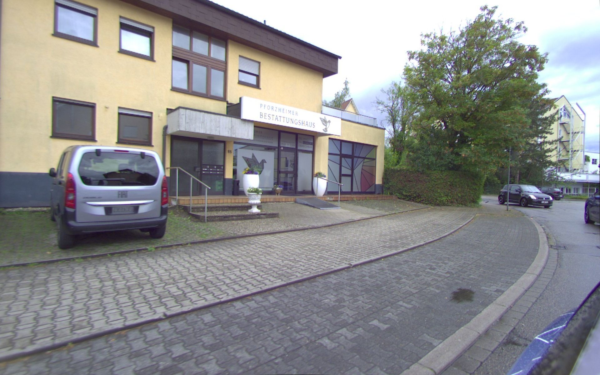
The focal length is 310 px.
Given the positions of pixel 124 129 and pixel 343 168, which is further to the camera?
pixel 343 168

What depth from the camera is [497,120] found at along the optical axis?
17.2m

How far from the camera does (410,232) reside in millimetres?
8483

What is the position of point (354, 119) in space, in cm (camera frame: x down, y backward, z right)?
(-345, -1732, 328)

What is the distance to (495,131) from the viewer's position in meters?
15.5

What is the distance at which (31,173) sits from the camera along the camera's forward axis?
8512mm

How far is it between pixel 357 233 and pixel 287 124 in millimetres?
5976

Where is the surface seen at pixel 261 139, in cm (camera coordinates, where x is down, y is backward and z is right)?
(-186, -1340, -151)

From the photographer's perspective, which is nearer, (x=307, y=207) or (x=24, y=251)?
(x=24, y=251)

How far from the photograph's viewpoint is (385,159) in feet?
73.9

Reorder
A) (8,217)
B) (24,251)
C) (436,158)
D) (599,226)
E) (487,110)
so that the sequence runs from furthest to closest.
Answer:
(436,158), (487,110), (599,226), (8,217), (24,251)

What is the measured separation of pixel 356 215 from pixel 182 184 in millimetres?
6356

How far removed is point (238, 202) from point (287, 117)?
12.6 ft

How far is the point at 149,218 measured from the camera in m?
5.93

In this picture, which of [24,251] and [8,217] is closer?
[24,251]

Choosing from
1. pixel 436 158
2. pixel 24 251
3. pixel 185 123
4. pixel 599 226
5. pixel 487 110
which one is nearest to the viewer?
pixel 24 251

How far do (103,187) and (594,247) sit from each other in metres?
10.8

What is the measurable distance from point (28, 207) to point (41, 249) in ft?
13.7

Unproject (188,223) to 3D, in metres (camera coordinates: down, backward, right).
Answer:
(0.98, -7.98, -2.76)

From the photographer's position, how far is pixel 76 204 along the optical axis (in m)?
5.23

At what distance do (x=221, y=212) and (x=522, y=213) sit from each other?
14466 mm

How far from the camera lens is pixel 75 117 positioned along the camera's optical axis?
9239 millimetres

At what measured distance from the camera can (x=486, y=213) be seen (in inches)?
566
